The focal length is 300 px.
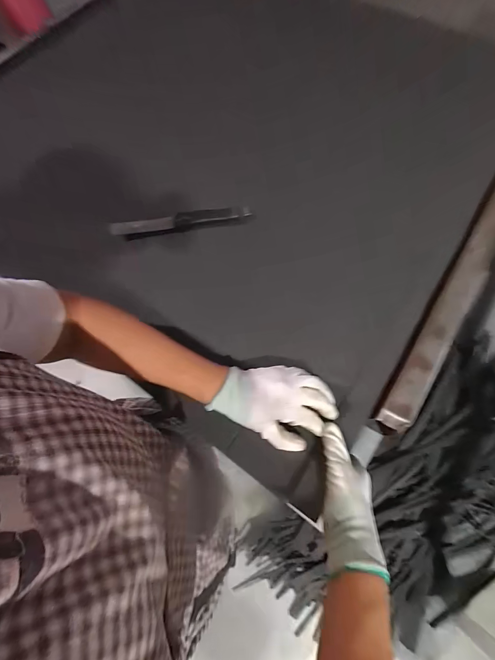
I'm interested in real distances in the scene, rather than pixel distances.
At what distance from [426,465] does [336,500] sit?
0.77 meters

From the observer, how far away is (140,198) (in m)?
0.48

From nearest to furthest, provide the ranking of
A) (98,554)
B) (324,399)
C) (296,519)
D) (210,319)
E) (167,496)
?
1. (98,554)
2. (167,496)
3. (324,399)
4. (210,319)
5. (296,519)

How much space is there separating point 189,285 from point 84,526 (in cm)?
44.3

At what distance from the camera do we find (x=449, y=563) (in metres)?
0.95

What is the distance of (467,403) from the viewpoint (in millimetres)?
1017

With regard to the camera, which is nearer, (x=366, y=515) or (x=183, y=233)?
(x=366, y=515)

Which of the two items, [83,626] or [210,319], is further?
[210,319]

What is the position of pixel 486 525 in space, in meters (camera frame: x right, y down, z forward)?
(0.780, 0.637, 0.984)

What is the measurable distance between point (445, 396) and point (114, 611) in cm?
113.0

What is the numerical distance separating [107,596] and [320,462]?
25.7 centimetres

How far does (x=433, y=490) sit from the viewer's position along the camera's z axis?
89.3 cm

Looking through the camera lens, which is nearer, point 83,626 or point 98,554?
point 83,626

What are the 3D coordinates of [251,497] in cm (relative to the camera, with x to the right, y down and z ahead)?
(1.4, 56.9, 102.8)

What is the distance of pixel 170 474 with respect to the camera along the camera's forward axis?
0.32 meters

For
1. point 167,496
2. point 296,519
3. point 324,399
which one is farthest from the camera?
point 296,519

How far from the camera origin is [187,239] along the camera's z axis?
0.50 metres

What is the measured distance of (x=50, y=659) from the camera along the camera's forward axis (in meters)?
0.14

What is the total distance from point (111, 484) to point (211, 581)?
0.961 ft

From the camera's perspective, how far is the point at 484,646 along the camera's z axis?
785 mm

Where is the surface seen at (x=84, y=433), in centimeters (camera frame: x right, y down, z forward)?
(-12.2, 7.7, 22.6)

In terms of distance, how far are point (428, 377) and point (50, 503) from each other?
0.42m

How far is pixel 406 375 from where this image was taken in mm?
406
